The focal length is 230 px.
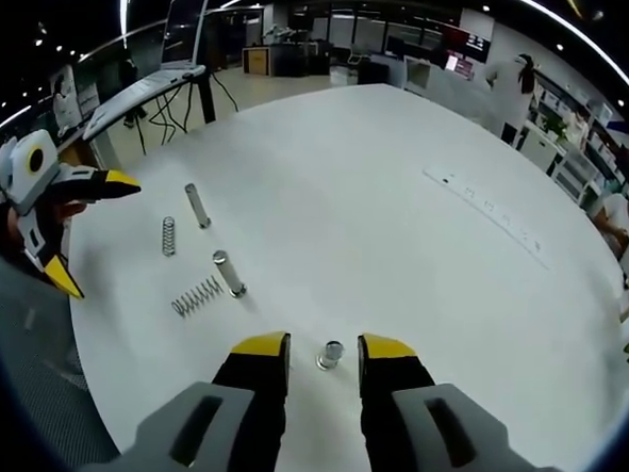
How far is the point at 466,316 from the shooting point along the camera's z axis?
186 millimetres

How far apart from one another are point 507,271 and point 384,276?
19.2 cm

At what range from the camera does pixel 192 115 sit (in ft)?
8.28

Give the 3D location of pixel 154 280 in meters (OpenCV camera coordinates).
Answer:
(-0.176, 0.049, 0.200)

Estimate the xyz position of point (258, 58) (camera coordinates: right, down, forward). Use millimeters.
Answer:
(-1241, -3835, 3641)

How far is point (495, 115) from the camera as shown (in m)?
0.70

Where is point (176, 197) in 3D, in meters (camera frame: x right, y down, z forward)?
(-0.203, -0.056, 0.283)

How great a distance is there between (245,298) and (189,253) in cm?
9.0

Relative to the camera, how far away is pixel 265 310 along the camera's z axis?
0.19 meters

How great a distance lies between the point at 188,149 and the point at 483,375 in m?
0.57

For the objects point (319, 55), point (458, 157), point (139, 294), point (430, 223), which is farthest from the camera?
point (319, 55)

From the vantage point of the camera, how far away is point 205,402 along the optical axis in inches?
2.02

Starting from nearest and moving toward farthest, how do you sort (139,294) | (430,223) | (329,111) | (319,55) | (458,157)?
(139,294), (430,223), (458,157), (329,111), (319,55)

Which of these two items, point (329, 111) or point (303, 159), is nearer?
point (303, 159)

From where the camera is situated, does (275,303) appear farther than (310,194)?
No

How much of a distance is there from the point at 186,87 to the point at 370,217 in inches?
211.24

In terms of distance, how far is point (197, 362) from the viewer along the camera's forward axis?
15.4 cm

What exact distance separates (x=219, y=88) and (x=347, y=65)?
290.9 centimetres

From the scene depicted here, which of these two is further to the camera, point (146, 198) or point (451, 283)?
point (146, 198)

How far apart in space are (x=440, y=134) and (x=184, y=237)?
597mm

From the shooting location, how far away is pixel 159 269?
21.0 centimetres

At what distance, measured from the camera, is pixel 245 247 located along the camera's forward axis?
234mm

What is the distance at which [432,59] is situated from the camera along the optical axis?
1520 mm
